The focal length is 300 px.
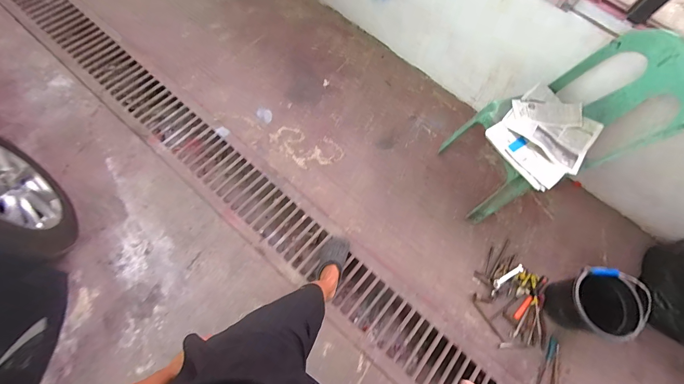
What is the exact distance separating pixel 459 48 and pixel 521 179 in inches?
33.31

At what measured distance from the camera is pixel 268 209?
1.49 metres

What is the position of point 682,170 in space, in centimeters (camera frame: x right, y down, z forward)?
(143.5, -9.1, 128.0)

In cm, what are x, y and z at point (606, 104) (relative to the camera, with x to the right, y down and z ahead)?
(103.2, -34.4, 118.7)

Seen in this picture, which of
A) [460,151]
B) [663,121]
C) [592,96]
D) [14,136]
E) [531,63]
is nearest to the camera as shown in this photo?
[663,121]

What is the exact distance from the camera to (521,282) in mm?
1387

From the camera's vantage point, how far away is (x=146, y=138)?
1.47 meters

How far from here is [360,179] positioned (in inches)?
60.57

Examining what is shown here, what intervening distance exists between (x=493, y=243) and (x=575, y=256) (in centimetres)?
43.2

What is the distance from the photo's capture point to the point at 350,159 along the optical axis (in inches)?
61.57

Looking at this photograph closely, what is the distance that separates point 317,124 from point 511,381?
146.9 centimetres

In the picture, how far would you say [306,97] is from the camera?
1.78m

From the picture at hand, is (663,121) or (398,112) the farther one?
(398,112)

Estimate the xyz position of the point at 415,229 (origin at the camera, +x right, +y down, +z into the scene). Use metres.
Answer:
(0.343, 0.175, 1.429)

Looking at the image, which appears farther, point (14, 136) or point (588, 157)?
point (14, 136)

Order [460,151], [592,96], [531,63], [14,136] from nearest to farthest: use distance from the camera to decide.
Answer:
[592,96], [531,63], [460,151], [14,136]

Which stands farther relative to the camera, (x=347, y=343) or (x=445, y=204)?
(x=445, y=204)

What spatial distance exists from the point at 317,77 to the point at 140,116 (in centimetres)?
101.3

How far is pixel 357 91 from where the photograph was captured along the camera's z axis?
5.719 feet

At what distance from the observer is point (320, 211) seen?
149.1cm

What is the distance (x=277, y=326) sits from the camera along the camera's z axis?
633 millimetres

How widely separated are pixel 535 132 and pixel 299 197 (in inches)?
41.66

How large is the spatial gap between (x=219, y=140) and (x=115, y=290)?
0.85 meters
